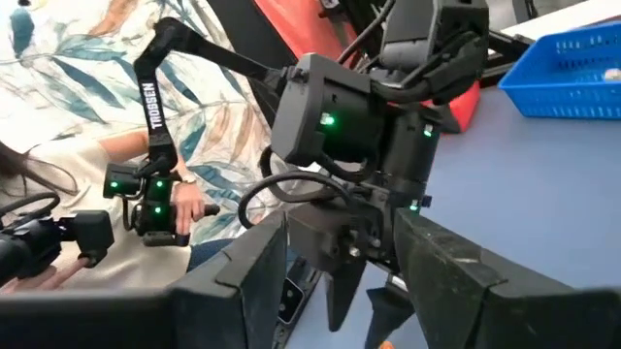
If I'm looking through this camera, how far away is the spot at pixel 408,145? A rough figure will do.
Estimated at 24 centimetres.
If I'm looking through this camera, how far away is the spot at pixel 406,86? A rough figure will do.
Estimated at 22 centimetres.
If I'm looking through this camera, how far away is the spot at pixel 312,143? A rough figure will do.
Estimated at 21 centimetres.
